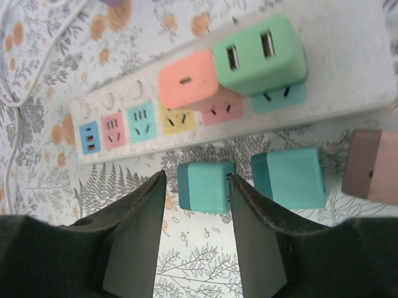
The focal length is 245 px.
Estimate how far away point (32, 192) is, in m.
0.43
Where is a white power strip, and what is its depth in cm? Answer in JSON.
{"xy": [348, 81], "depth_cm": 13.6}
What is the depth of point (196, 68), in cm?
14.1
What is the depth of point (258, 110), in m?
0.17
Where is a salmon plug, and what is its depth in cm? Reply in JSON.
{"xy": [186, 87], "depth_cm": 14.5}
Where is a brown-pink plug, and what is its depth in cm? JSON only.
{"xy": [373, 166], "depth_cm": 13.5}
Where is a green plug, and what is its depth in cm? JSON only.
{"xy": [260, 54], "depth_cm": 11.6}
